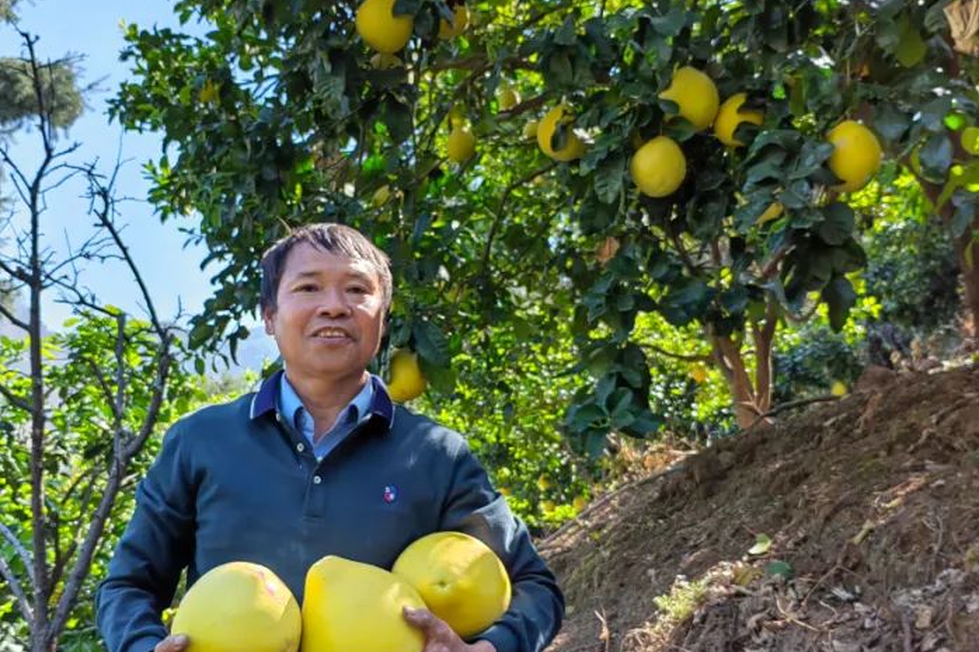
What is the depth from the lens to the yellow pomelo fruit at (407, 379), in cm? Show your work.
Opposite edges: (407, 349), (407, 402)
Physical span across the view ≈ 16.0 cm
Span in pixels = 402 − 349 = 53 px
Focal length ≈ 1190 px
Depth = focal length × physical span ÷ span in pixels = 1190 × 16.0 ÷ 53 = 359.2 cm
